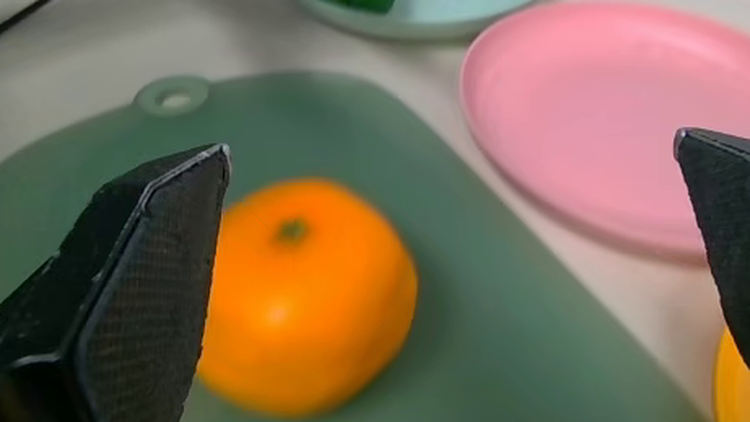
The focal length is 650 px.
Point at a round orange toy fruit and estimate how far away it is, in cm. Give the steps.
Position in the image: (313, 290)
Endpoints: (294, 417), (330, 183)
Apparent size = sqrt((330 - 294)**2 + (417 - 183)**2) = 237 px
Real size ~ 7.0 cm
Depth = focal length * real size / apparent size = 650 * 7.0 / 237 = 19.2 cm
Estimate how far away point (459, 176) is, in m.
0.30
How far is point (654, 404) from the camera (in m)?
0.22
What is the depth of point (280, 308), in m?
0.18
